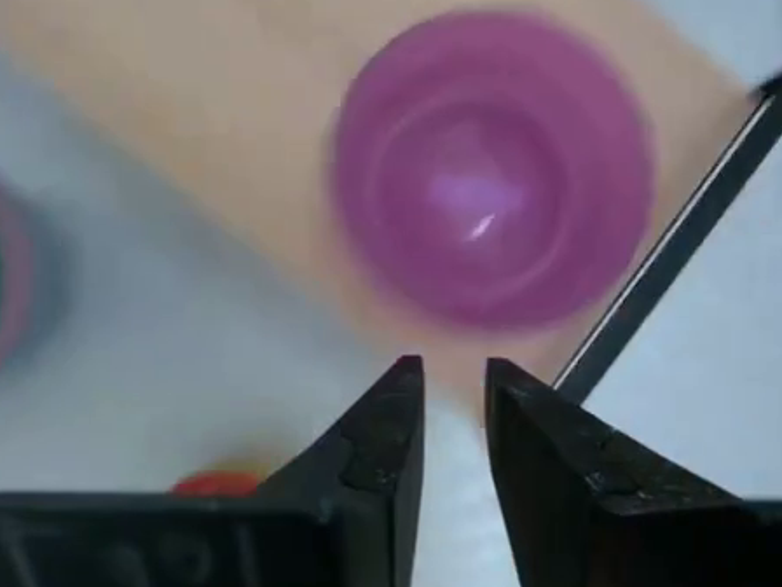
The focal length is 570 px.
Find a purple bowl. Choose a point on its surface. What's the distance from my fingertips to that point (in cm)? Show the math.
Where the fingertips would meet: at (456, 380), depth ≈ 10.9 cm
Purple bowl: at (493, 168), depth ≈ 25.6 cm
Forward = object depth - fingertip depth = 25.6 - 10.9 = 14.7 cm
Right of the fingertips ≈ 3.1 cm
Down from the fingertips ≈ -7.1 cm
Distance = √(forward² + right² + down²) = √(14.7² + 3.1² + (-7.1)²) = 16.6 cm
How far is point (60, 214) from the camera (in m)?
0.379
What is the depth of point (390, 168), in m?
0.250
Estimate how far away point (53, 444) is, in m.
0.375
